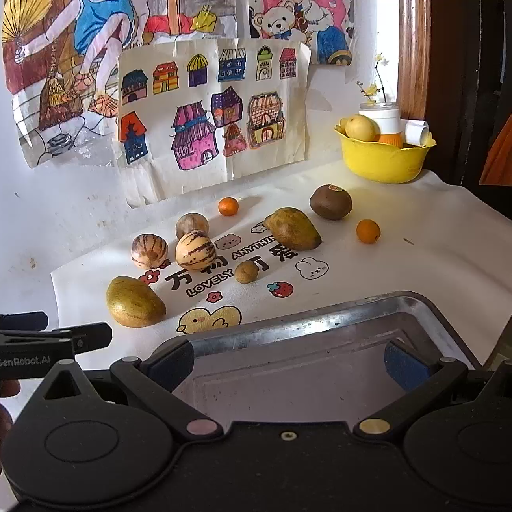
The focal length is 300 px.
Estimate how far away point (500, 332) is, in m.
0.276
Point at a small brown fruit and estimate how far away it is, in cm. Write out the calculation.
Pixel: (247, 271)
Edge pixels: (234, 276), (259, 268)
Size in pixels = √((259 - 234)² + (276 - 268)²) = 26 px
Physical size ≈ 3.2 cm
Depth = focal length · physical size / size in pixels = 300 · 3.2 / 26 = 36.9 cm
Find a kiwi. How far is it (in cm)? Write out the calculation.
Pixel: (331, 201)
Edge pixels: (314, 191), (348, 214)
Size in pixels = √((348 - 314)² + (214 - 191)²) = 41 px
Physical size ≈ 6.3 cm
Depth = focal length · physical size / size in pixels = 300 · 6.3 / 41 = 46.1 cm
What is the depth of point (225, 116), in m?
0.436
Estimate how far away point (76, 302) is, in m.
0.331
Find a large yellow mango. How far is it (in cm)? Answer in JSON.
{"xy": [133, 302], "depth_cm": 27.7}
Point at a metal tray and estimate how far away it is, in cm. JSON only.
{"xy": [297, 318], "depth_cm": 29.5}
